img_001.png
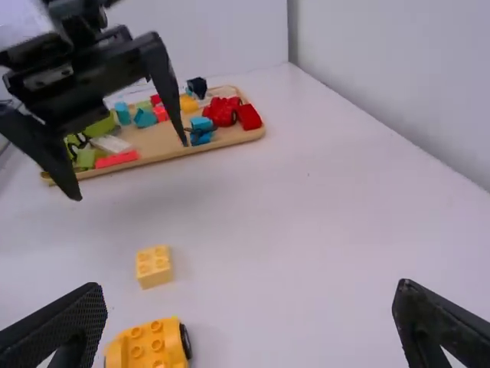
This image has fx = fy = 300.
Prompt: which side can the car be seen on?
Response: Left

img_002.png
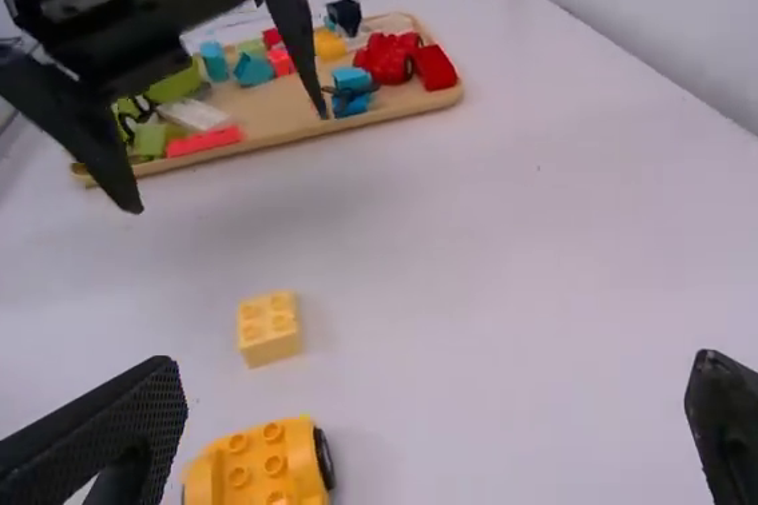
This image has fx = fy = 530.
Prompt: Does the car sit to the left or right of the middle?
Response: Left

